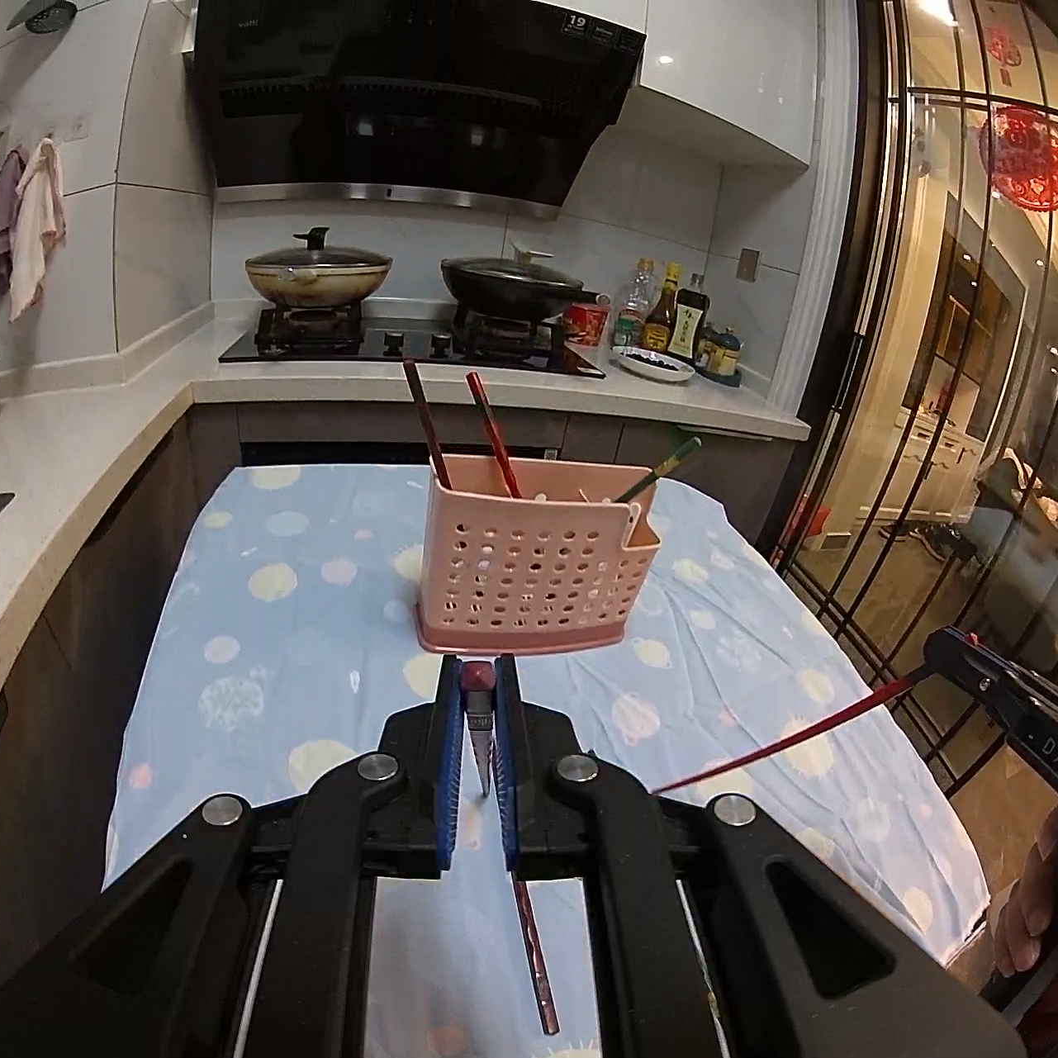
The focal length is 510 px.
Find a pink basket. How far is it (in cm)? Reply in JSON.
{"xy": [529, 576], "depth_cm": 37.2}
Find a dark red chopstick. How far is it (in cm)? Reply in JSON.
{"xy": [474, 381], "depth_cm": 35.9}
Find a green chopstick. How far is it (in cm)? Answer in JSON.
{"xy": [666, 467], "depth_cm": 33.3}
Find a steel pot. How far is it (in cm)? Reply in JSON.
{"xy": [304, 277], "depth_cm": 83.9}
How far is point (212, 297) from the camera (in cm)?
113.7
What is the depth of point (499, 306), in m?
1.003
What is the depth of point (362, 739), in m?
0.322
